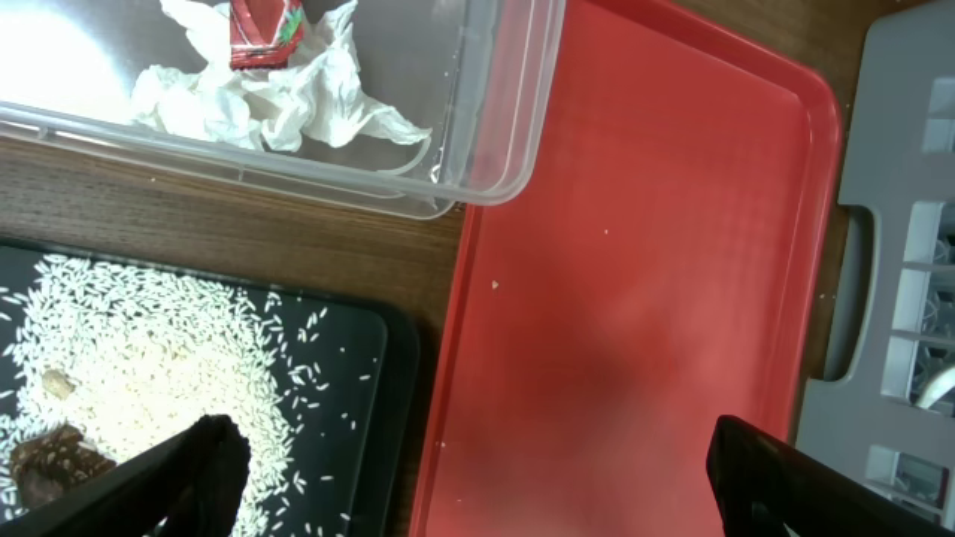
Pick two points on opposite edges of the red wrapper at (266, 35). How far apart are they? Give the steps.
True span ≈ 2.9 cm
Edges: (232, 35), (302, 35)
Span in pixels = 302 − 232 = 70 px
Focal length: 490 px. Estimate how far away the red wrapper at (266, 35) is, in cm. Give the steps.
Depth = focal length × true span ÷ span in pixels = 490 × 2.9 ÷ 70 = 20.3 cm
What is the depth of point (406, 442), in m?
0.29
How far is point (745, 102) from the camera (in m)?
0.37
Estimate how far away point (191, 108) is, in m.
0.20
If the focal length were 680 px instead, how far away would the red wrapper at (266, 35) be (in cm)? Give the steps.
Depth = focal length × true span ÷ span in pixels = 680 × 2.9 ÷ 70 = 28.2 cm
